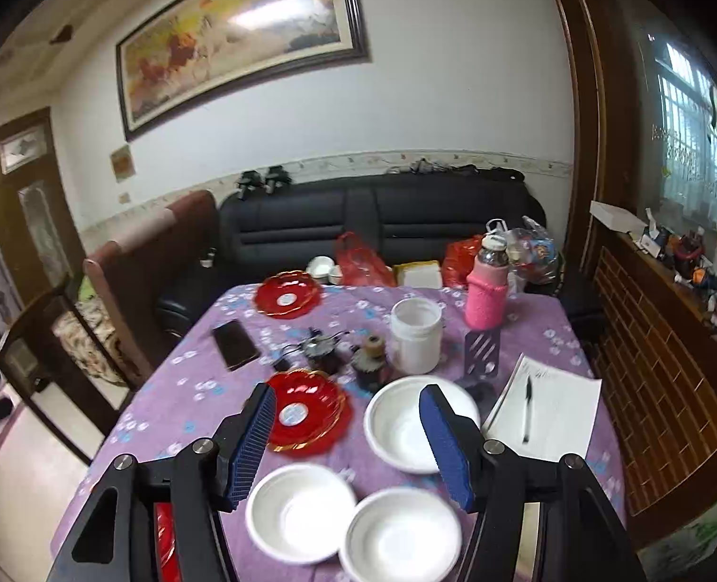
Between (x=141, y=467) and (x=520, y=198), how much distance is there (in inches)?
63.01

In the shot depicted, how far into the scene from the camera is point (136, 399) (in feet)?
1.465

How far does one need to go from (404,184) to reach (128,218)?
2.348 meters

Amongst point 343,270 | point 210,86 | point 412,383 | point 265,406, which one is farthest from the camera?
point 210,86

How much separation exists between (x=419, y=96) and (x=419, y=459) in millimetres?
1627

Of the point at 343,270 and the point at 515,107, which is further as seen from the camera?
the point at 515,107

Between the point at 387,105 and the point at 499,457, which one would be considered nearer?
the point at 499,457

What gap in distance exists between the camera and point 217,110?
143.8cm

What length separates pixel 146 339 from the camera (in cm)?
124.4

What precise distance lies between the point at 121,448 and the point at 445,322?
27.55 inches

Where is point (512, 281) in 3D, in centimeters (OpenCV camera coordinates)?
(62.0, -4.6, 105.5)

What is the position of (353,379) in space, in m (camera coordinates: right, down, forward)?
(-0.008, 0.153, 0.486)

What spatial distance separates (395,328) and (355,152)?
1.369 metres

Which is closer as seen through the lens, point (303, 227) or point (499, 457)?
point (499, 457)

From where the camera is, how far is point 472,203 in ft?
4.400

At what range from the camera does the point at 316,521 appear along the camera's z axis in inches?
10.62

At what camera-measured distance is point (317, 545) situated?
243 mm

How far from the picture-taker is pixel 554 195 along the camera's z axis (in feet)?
4.665

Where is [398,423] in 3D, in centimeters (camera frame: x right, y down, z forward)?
(5.9, 19.0, 38.6)

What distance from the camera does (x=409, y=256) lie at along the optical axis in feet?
4.703

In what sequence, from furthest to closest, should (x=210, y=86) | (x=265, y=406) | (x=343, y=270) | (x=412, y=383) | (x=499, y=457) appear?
1. (x=210, y=86)
2. (x=343, y=270)
3. (x=412, y=383)
4. (x=265, y=406)
5. (x=499, y=457)

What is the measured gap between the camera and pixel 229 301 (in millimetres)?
732

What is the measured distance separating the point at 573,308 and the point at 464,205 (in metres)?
0.732
